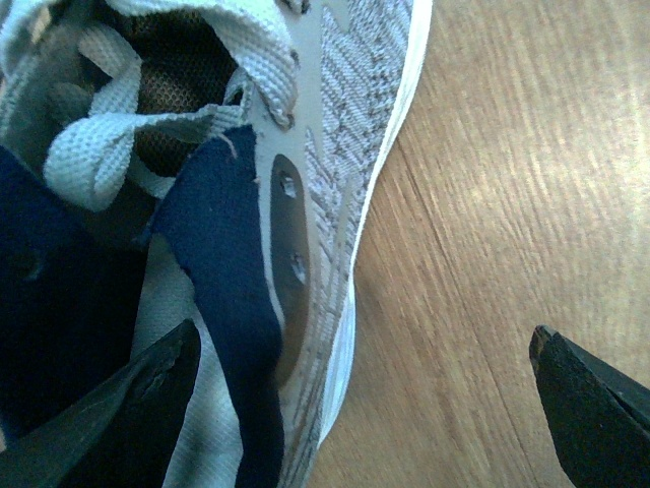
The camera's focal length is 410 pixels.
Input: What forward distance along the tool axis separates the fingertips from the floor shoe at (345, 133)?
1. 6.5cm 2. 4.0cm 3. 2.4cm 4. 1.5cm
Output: 2
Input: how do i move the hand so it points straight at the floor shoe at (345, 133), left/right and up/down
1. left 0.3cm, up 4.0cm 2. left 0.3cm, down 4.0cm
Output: 1
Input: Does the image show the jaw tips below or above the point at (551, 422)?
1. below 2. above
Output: 2
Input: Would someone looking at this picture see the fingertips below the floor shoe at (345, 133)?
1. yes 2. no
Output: 1
